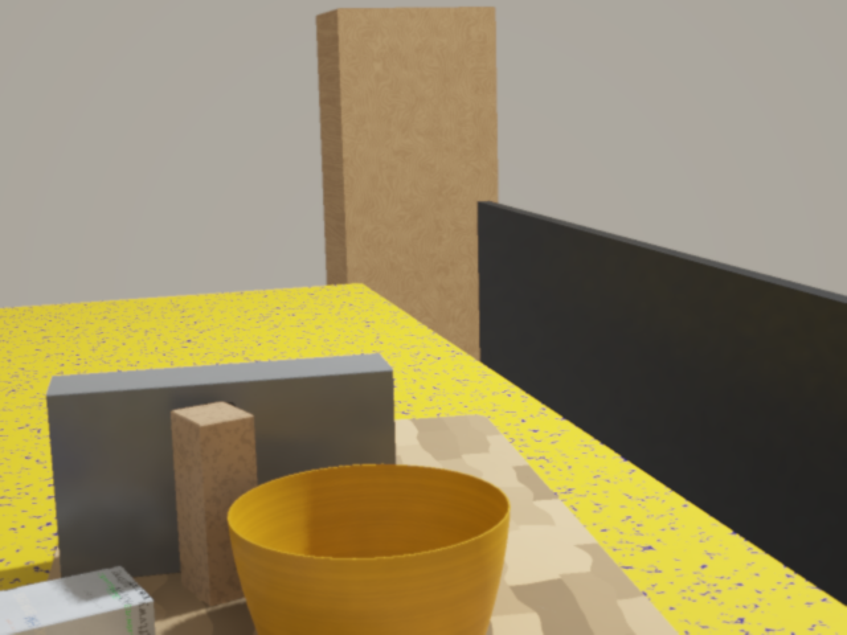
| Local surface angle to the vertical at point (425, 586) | 8 degrees |
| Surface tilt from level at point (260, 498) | 86 degrees |
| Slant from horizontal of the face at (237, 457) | 90 degrees |
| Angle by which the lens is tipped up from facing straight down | 79 degrees |
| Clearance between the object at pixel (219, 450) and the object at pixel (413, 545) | 0.008 metres |
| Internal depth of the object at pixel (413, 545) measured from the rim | 0.063 metres |
